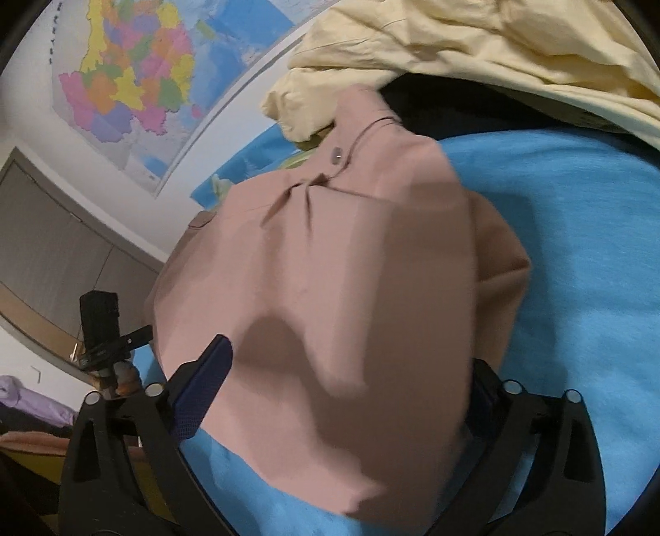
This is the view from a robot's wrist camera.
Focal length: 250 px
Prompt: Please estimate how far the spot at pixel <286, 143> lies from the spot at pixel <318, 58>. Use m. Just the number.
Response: 0.277

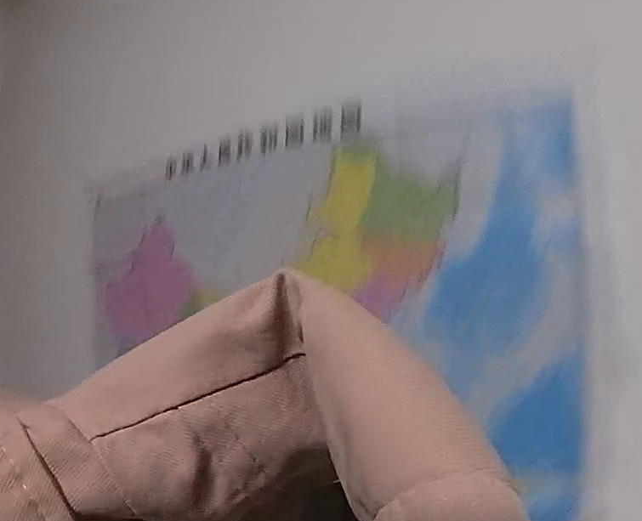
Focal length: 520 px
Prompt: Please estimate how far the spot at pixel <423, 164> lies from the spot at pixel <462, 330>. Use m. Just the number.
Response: 0.188

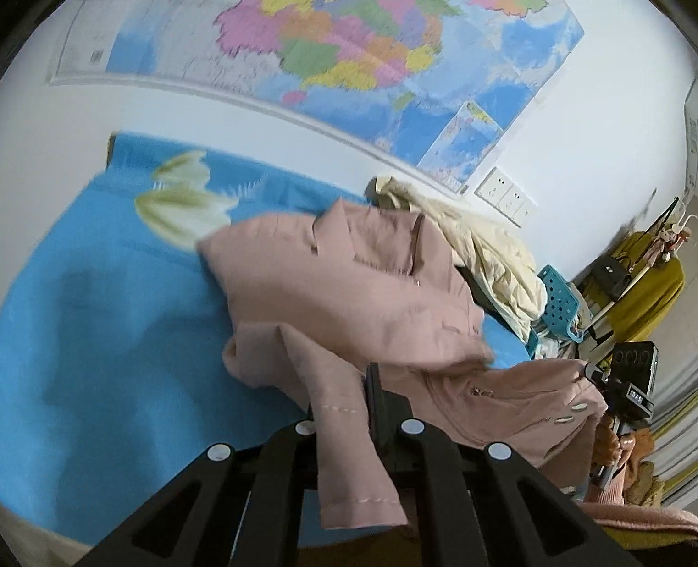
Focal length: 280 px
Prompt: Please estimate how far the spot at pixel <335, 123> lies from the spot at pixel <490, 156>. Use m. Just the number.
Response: 0.360

